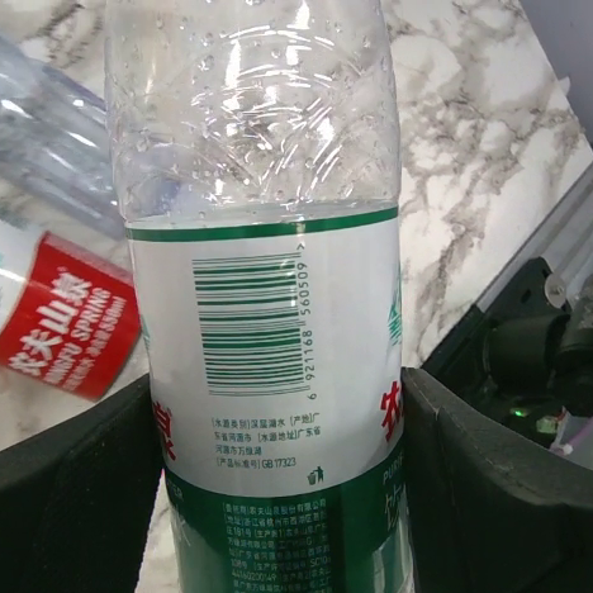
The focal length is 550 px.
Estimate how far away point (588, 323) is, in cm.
33.9
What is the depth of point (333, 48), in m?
0.102
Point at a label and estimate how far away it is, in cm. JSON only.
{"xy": [1, 290], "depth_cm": 21.3}
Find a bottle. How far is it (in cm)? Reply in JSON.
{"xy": [251, 81], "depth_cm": 9.8}
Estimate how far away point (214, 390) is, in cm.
10.6
